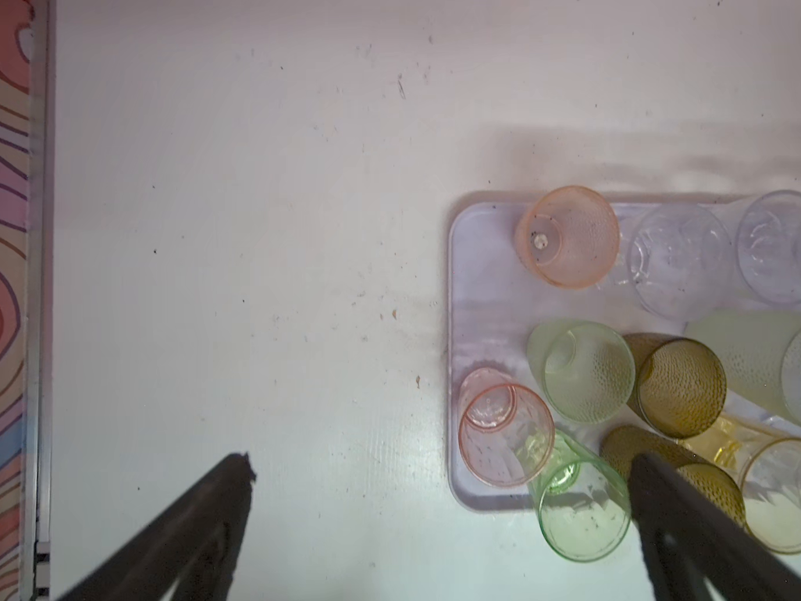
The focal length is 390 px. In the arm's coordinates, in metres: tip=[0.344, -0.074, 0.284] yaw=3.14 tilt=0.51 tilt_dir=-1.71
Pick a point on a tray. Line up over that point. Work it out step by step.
Tray: pixel (500, 299)
Spot straight below the gripper: (412, 327)
Error right in the image ≈ 0.083 m
Error up in the image ≈ 0.023 m
Image right, in the arm's axes = (cos(yaw), sin(yaw)) = (cos(3.14), sin(3.14)) = (-1.000, 0.002)
Image up, in the arm's axes = (-sin(yaw), cos(yaw)) = (-0.002, -1.000)
Move = error right · image right + error up · image up = 0.083 · (-1.000, 0.002) + 0.023 · (-0.002, -1.000) = (-0.083, -0.023) m
Goal = tip + move = (0.344, -0.074) + (-0.083, -0.023) = (0.261, -0.097) m
Distance to move = √((-0.083)² + (-0.023)²) = 0.086 m
Lined up before moving (within 0.02 m)? 0.086 ≥ 0.02, so no
